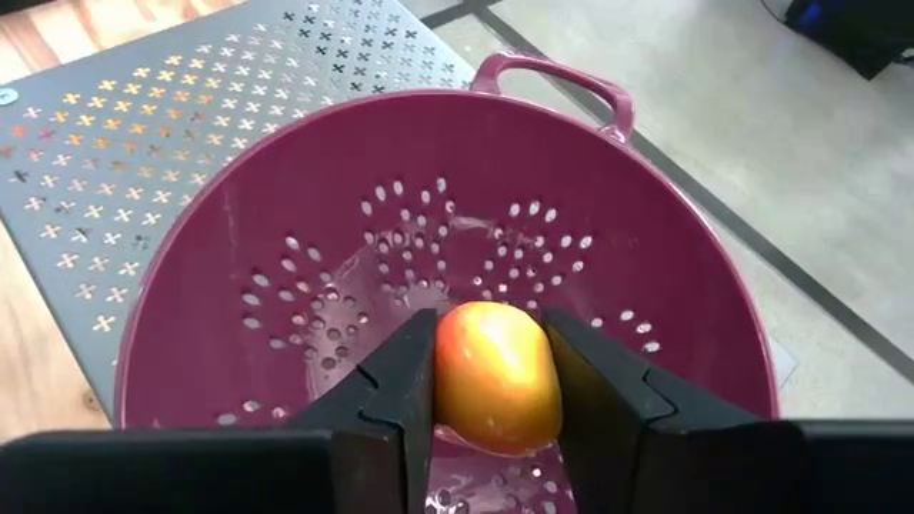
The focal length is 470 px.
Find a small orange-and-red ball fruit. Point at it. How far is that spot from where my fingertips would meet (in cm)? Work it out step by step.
Where the fingertips would meet: at (500, 334), depth ~ 10.9 cm
Small orange-and-red ball fruit: at (496, 379), depth ~ 8.5 cm
Ahead = object depth - fingertip depth = 8.5 - 10.9 = -2.4 cm
Right of the fingertips ~ -0.3 cm
Down from the fingertips ~ 0.4 cm
Total distance = sqrt(ahead**2 + right**2 + down**2) = sqrt((-2.4)**2 + (-0.3)**2 + 0.4**2) = 2.5 cm
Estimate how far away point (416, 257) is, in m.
0.167
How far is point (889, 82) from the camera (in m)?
1.949
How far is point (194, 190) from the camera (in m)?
0.195
